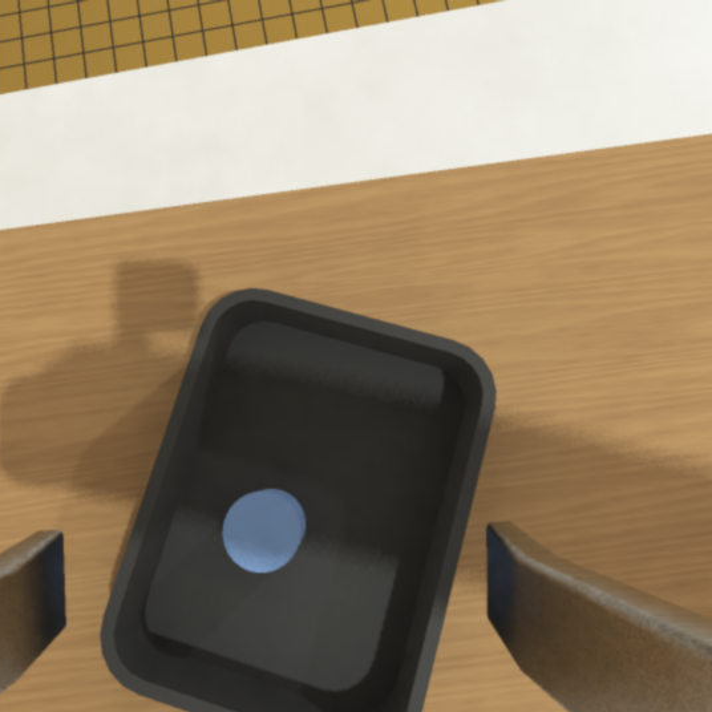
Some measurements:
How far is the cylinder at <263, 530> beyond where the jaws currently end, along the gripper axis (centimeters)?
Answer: 9.9cm
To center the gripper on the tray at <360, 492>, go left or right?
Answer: right
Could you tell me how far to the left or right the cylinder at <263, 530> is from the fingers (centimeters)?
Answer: 1.2cm left
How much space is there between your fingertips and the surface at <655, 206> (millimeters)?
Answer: 257mm
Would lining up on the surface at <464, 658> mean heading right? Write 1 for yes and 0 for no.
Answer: 1
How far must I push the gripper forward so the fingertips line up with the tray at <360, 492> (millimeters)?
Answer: 128mm
